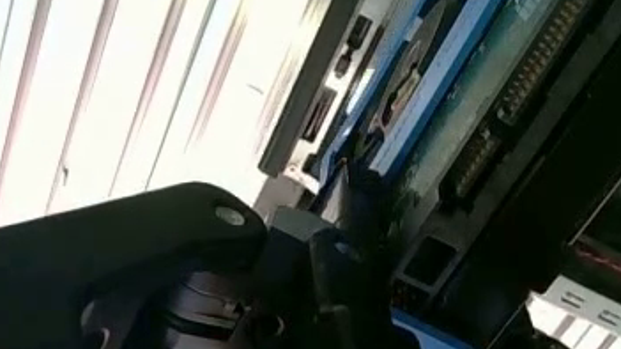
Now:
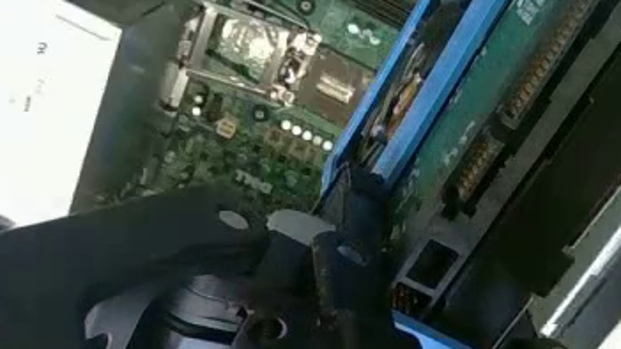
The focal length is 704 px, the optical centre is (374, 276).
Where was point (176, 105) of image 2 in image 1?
hidden
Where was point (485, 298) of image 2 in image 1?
moved
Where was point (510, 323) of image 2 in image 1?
moved
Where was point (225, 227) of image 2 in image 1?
on the gripper
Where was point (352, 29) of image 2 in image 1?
out of view
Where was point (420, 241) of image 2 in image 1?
moved
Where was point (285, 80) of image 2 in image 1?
out of view
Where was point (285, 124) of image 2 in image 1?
out of view
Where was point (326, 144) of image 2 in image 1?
out of view
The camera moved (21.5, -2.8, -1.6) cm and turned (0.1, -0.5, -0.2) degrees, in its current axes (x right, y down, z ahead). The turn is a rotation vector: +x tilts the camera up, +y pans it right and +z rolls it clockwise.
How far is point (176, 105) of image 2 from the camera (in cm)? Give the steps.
Match in image 1: hidden, so can't triangulate
Depth by eye ≈ 45.3 cm
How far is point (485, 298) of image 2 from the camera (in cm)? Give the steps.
Match in image 1: it moved, so can't triangulate
Depth by eye ≈ 13.2 cm
